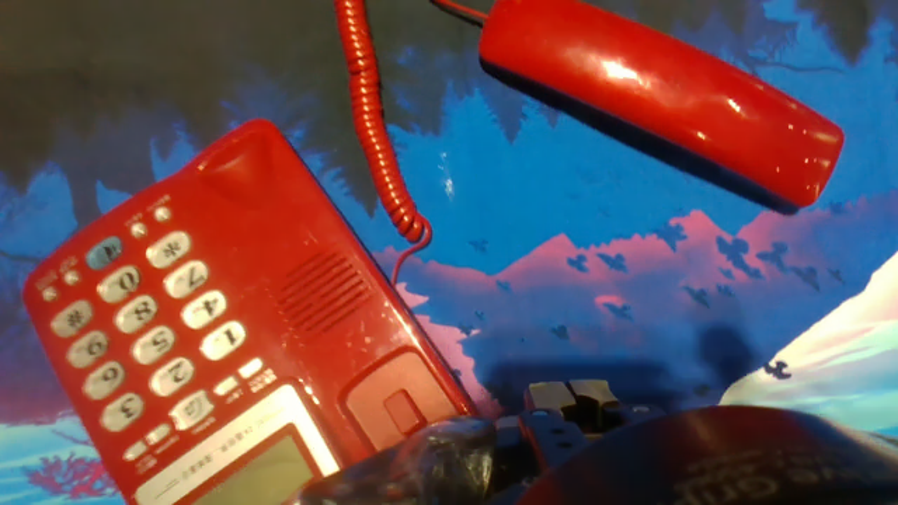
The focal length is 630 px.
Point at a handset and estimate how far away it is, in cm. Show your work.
Location: (559, 42)
Opposite edges: (643, 129), (683, 42)
Apparent size = sqrt((683 - 643)**2 + (129 - 42)**2) = 96 px
Physical size ~ 4.5 cm
Depth = focal length * physical size / apparent size = 630 * 4.5 / 96 = 29.5 cm
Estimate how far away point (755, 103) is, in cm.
30.9
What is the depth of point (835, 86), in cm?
34.8
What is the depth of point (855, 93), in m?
0.348
